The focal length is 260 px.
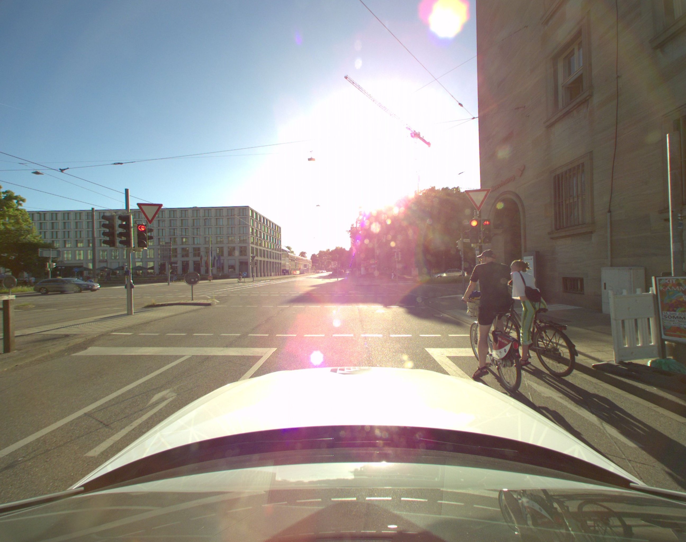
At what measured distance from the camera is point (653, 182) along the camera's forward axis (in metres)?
6.27

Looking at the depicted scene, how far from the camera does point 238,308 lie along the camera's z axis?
10.6 metres

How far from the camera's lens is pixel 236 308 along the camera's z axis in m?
10.9

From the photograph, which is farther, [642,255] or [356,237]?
[356,237]

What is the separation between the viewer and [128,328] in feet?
23.2

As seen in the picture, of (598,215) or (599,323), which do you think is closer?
(599,323)

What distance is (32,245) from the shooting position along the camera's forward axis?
37521 millimetres

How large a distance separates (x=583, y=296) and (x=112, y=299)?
2363 cm

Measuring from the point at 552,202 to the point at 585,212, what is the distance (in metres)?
1.42

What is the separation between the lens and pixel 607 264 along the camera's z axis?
739 centimetres

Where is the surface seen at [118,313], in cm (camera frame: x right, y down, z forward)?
(-892, 168, 999)

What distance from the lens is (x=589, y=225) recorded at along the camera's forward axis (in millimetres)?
7866

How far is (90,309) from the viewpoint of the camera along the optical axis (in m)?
11.7

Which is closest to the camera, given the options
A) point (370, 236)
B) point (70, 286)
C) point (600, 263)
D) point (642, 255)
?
point (642, 255)

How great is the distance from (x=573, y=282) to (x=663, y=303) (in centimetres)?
605

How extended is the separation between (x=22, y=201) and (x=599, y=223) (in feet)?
232

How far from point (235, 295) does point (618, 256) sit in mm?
17611

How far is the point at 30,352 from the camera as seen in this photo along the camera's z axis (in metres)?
4.81

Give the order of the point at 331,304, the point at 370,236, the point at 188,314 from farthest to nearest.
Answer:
the point at 370,236, the point at 331,304, the point at 188,314

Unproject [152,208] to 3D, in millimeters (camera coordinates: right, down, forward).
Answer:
(-6985, -2149, 9171)

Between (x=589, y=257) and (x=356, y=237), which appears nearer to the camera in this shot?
(x=589, y=257)

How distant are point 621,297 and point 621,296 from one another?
18 mm

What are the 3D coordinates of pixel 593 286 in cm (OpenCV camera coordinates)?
(755, 52, 788)
